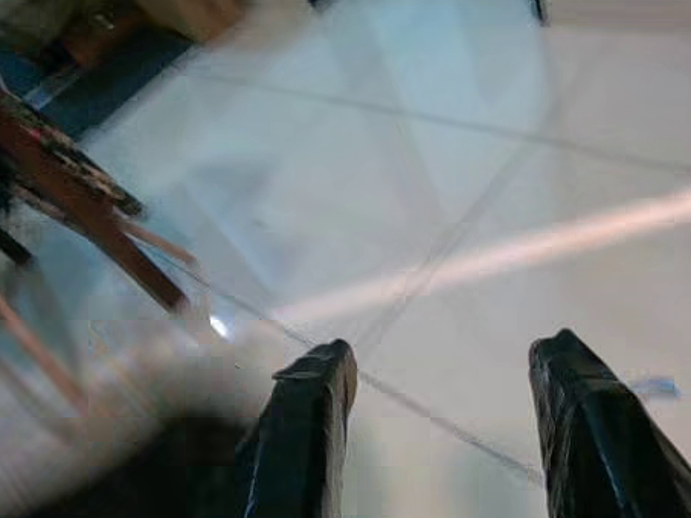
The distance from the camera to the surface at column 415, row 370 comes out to nine hundred twenty-five millimetres.
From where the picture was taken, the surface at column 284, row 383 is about eighty-six millimetres away.
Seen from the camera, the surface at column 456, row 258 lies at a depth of one thousand thirty-three millimetres.
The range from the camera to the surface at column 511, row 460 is seven hundred eighty-one millimetres.
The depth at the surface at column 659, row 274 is eight hundred sixty-four millimetres.
